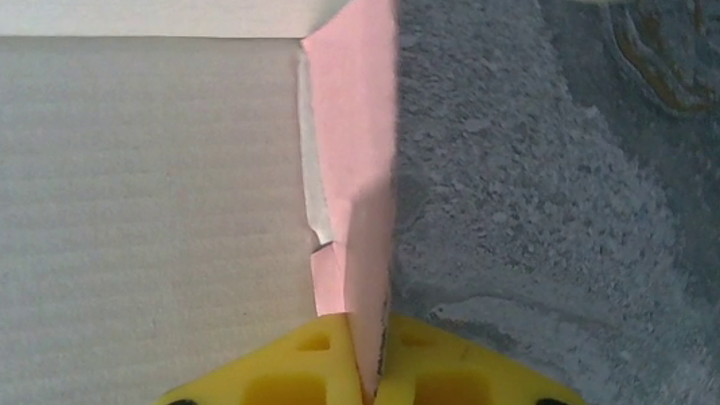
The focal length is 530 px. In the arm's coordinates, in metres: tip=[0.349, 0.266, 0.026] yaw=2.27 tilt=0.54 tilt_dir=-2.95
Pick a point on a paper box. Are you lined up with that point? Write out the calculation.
Paper box: at (158, 198)
Spot straight below the gripper: (351, 326)
Gap right in the image ≈ -0.035 m
Gap up in the image ≈ 0.027 m
Image right, in the arm's axes = (cos(yaw), sin(yaw)) = (cos(2.27), sin(2.27)) = (-0.644, 0.765)
Image up, in the arm's axes = (-sin(yaw), cos(yaw)) = (-0.765, -0.644)
Move = gap right × image right + gap up × image up = -0.035 × (-0.644, 0.765) + 0.027 × (-0.765, -0.644) = (0.002, -0.044) m
New position = tip + move = (0.349, 0.266) + (0.002, -0.044) = (0.351, 0.222) m
Length of the move = √(0.002² + (-0.044)²) = 0.044 m
Lined up (within 0.02 m)? 0.044 ≥ 0.02, so no
